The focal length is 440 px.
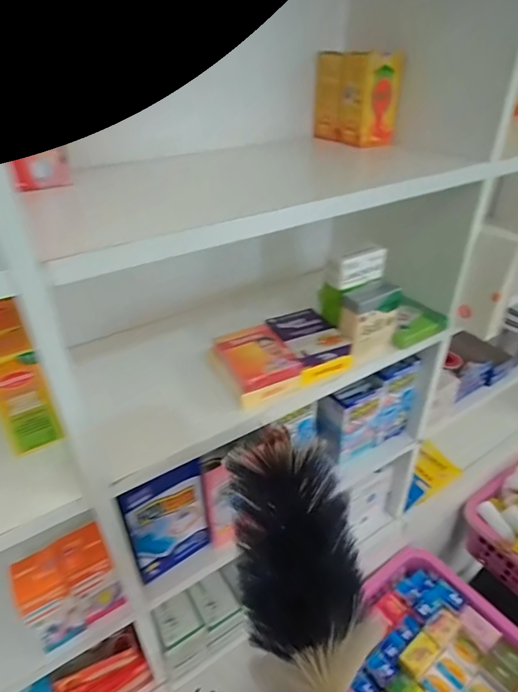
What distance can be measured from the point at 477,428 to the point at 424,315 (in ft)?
2.457

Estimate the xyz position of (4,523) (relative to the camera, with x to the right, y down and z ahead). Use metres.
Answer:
(-0.431, 0.299, 0.744)

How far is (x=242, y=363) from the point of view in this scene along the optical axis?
48.8 centimetres

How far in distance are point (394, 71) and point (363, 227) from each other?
0.204m

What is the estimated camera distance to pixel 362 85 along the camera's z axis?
53.0 centimetres

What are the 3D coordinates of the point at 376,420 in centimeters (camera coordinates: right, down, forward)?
(18.4, 11.6, 68.7)

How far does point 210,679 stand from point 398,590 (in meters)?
0.407

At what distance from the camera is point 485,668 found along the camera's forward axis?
75.2cm

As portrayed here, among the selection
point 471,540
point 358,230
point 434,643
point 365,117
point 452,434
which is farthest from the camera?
point 452,434

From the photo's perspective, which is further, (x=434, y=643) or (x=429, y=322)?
(x=434, y=643)

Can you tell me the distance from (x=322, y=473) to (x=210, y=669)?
0.459m

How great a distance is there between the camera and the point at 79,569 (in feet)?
1.466

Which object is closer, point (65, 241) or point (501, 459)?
point (65, 241)

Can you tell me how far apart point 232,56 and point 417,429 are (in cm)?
105.6

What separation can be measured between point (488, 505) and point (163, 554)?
2.518 ft

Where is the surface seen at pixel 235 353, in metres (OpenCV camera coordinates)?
(-0.026, 0.009, 0.498)

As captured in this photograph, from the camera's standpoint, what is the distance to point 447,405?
0.741m

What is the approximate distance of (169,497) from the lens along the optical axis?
0.503m

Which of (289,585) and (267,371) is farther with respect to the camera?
(267,371)

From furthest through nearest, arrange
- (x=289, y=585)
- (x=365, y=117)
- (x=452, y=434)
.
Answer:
(x=452, y=434)
(x=365, y=117)
(x=289, y=585)

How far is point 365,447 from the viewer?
71.3cm

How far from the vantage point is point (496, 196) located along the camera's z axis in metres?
0.974

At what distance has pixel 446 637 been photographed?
2.540 feet
